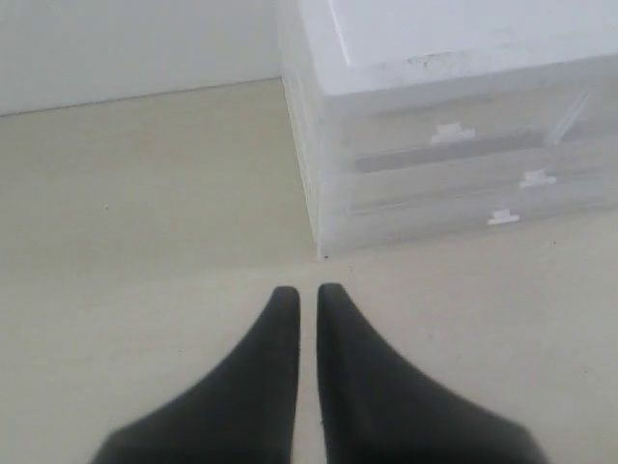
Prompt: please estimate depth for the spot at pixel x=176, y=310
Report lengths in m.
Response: 0.457 m

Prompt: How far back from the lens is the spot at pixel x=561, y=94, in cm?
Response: 31.2 cm

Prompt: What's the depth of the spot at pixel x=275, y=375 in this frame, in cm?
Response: 7.5 cm

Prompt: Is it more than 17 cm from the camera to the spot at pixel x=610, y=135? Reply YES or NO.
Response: YES

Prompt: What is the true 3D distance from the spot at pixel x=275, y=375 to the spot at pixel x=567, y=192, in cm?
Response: 45.6 cm

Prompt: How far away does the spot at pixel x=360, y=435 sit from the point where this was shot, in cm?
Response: 5.5 cm

